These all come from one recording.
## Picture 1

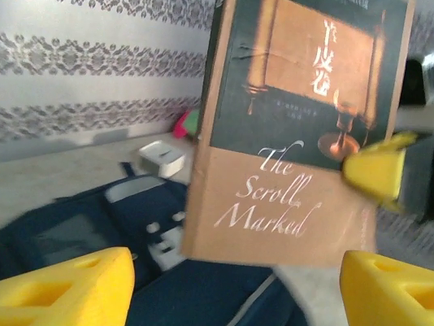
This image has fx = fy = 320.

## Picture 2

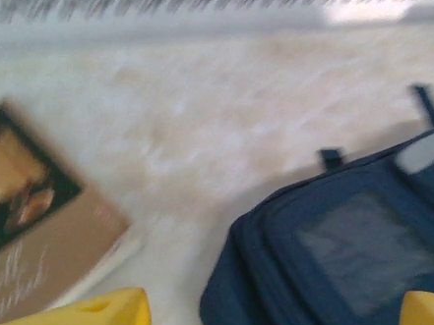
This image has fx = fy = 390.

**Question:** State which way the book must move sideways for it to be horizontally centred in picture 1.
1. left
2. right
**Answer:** 1

